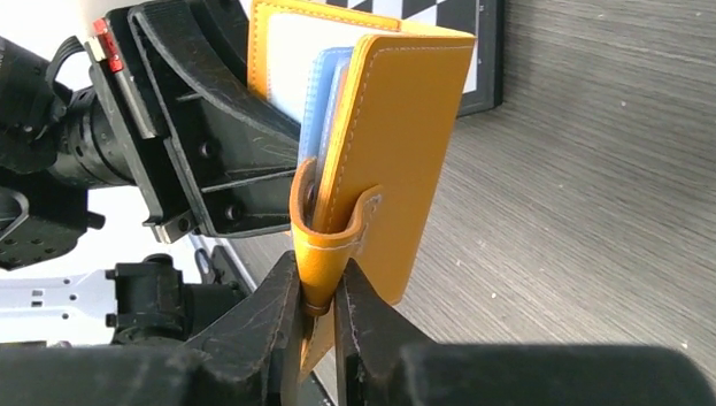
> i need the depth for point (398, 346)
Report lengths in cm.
7.9 centimeters.
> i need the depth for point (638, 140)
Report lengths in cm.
26.0 centimeters.
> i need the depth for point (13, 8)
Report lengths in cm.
56.3 centimeters.
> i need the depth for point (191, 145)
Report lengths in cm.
20.2 centimeters.
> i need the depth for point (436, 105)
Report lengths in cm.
13.2 centimeters.
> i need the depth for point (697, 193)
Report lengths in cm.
23.8 centimeters.
